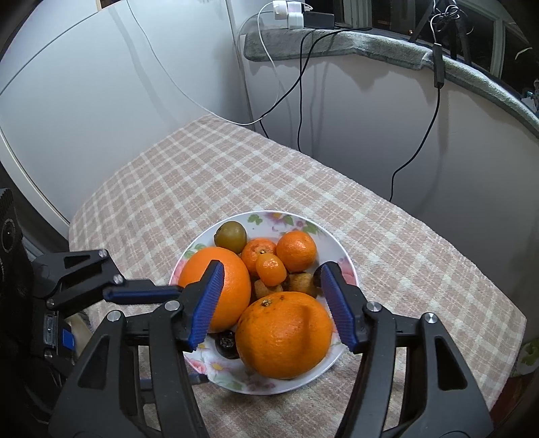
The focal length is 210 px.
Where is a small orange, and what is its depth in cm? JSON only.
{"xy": [296, 247], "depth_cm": 17.6}
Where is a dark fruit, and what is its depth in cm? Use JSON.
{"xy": [231, 236], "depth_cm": 19.1}
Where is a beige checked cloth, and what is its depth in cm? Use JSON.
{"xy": [214, 170], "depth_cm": 33.0}
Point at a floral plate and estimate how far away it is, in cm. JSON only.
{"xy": [231, 374], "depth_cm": 13.1}
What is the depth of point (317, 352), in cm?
10.9
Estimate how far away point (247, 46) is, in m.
0.395
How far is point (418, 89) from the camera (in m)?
0.220
